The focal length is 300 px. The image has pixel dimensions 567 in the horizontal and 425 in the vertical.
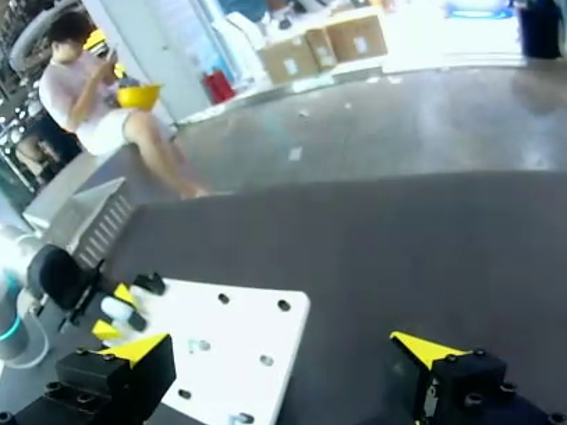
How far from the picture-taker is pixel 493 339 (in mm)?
184

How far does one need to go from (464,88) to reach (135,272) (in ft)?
7.857

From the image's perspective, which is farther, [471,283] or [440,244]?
[440,244]

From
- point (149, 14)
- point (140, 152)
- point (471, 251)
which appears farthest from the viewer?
point (149, 14)

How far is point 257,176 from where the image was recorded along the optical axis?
1.984 meters

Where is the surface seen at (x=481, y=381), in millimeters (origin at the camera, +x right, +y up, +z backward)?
(55, -46, -58)

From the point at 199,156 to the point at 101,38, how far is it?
233.3 centimetres

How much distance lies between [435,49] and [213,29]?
99.62 inches

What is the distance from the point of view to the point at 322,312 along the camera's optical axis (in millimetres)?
279

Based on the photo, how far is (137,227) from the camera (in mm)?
561

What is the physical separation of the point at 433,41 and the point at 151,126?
9.555ft

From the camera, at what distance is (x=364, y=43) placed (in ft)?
8.621

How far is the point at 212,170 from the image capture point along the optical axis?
2.330m

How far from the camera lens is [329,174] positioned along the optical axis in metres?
1.688

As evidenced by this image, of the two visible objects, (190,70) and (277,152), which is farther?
(190,70)

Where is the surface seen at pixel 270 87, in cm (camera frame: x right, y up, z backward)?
(-14.9, 143.7, -316.4)

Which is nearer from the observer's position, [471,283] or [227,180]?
[471,283]

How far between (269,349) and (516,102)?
2.226m

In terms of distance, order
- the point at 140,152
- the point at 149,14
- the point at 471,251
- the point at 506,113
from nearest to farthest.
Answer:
the point at 471,251
the point at 140,152
the point at 506,113
the point at 149,14

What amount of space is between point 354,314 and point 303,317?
0.168ft

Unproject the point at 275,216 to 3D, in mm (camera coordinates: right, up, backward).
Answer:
(-12, -6, -413)

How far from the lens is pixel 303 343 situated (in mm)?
262

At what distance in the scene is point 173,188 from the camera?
1.235 meters
